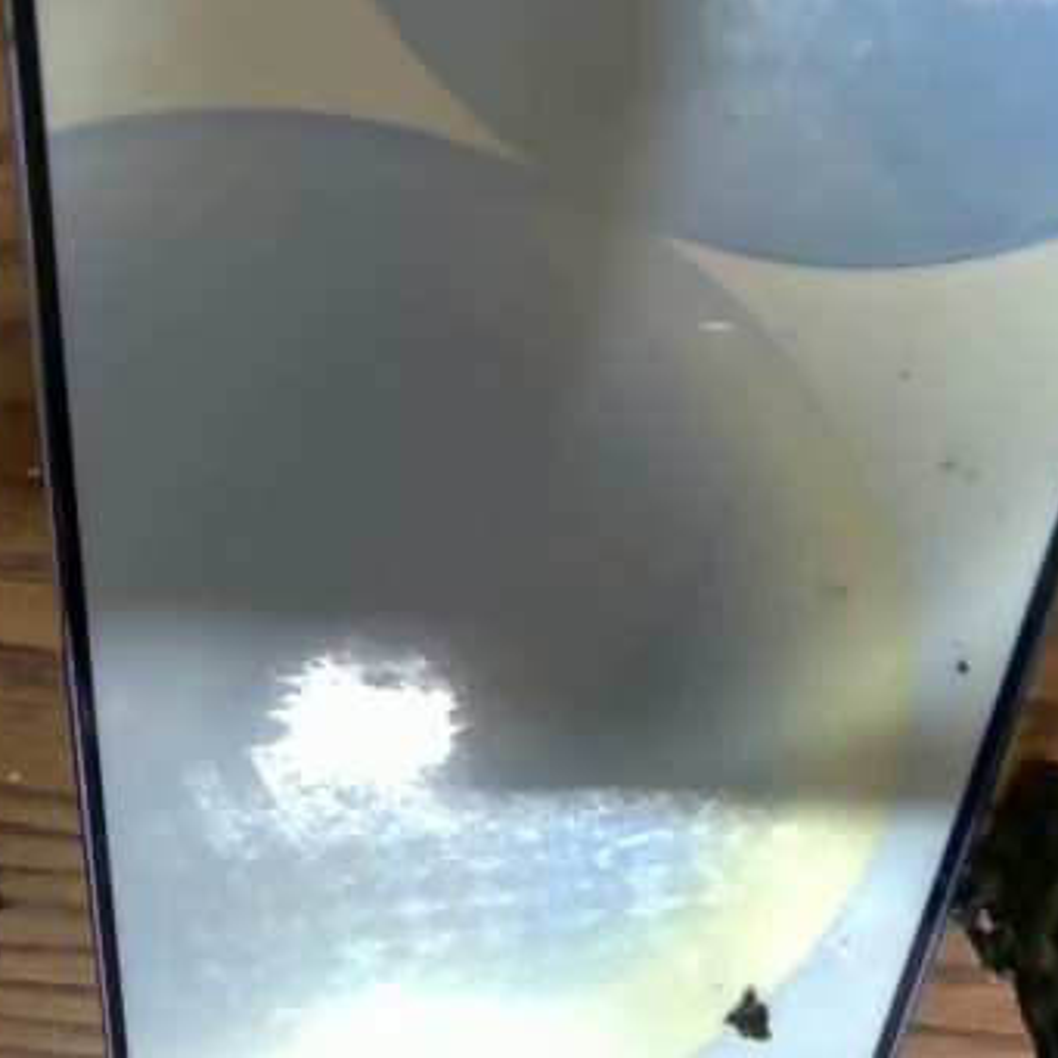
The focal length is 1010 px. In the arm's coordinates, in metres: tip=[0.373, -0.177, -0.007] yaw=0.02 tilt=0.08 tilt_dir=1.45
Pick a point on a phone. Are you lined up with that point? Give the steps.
Phone: at (606, 265)
Going straight down, the gripper lands at: (442, 858)
Error right in the image ~ 0.012 m
Error up in the image ~ 0.056 m
Image right, in the arm's axes = (cos(yaw), sin(yaw)) = (cos(0.02), sin(0.02)) = (1.000, 0.020)
Image up, in the arm's axes = (-sin(yaw), cos(yaw)) = (-0.020, 1.000)
Move = error right * image right + error up * image up = 0.012 * (1.000, 0.020) + 0.056 * (-0.020, 1.000) = (0.011, 0.056) m
Target = tip + move = (0.373, -0.177) + (0.011, 0.056) = (0.384, -0.121) m
Distance to move = sqrt(0.011**2 + 0.056**2) = 0.057 m
Lined up (within 0.02 m)? 0.057 >= 0.02, so no
